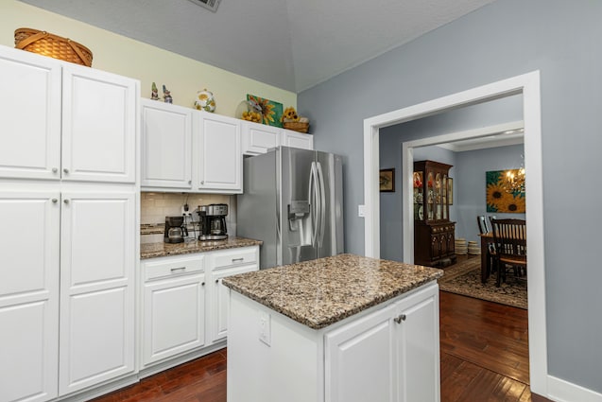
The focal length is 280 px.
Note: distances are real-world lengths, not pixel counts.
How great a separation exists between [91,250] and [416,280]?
1968mm

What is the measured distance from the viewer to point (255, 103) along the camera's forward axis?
3259mm

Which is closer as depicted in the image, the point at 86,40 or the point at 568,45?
the point at 568,45

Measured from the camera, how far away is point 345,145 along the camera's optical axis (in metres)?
3.17

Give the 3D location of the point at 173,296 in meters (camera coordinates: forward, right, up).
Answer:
(2.16, -0.99, -0.74)

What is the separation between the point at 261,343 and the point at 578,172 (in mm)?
2120

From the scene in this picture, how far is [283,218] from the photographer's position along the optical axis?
2563 millimetres

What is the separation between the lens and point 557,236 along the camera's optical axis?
1800 millimetres

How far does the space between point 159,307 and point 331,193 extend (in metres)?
1.85

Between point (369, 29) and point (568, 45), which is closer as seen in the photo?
point (568, 45)

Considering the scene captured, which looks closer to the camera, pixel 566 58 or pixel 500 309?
pixel 566 58

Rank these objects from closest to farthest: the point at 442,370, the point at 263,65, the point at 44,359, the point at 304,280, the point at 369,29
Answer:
1. the point at 304,280
2. the point at 44,359
3. the point at 442,370
4. the point at 369,29
5. the point at 263,65

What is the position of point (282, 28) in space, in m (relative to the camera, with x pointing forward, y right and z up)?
(2.92, -0.20, 1.81)

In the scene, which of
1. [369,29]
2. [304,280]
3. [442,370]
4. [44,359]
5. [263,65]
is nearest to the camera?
[304,280]

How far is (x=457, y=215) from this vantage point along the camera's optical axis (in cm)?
729

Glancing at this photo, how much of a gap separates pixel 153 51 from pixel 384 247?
3.98 m

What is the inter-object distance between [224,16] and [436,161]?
520 cm

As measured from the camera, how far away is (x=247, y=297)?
3.96 feet

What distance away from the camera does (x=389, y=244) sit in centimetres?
441

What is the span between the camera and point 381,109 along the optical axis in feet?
9.22

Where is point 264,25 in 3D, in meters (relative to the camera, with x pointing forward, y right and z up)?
(2.81, -0.37, 1.77)

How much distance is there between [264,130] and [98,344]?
7.53 feet

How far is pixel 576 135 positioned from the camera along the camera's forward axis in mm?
1728
